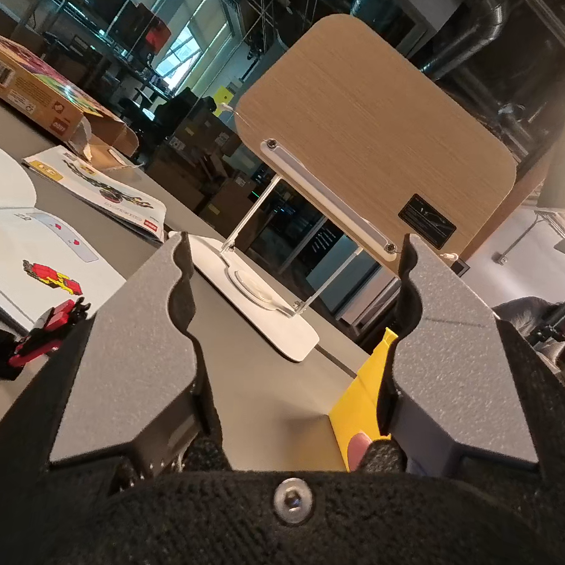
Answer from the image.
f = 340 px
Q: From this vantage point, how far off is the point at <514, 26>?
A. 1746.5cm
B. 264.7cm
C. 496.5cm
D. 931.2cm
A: B
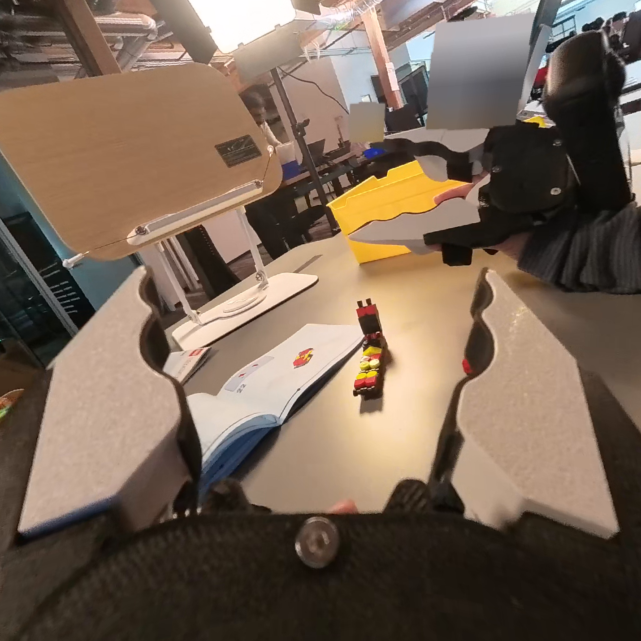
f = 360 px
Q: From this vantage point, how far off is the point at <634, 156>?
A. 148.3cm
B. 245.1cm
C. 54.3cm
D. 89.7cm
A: C
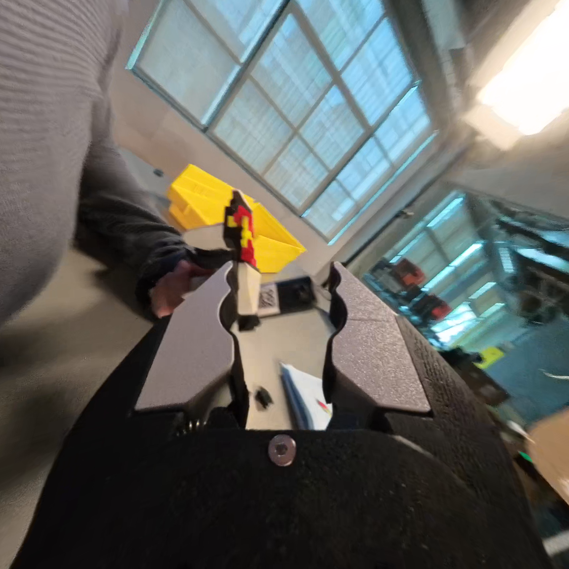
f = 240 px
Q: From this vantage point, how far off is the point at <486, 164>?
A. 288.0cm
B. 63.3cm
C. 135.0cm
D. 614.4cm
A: A
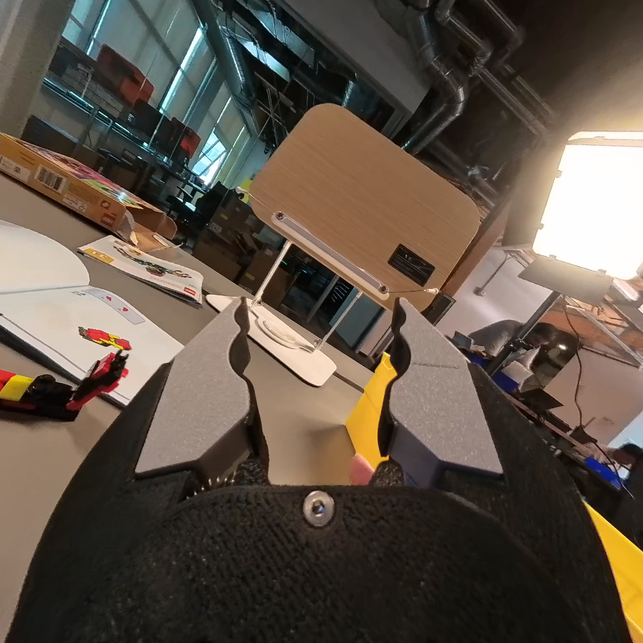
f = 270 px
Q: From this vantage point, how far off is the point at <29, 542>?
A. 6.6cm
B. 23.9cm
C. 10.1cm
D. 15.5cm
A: C
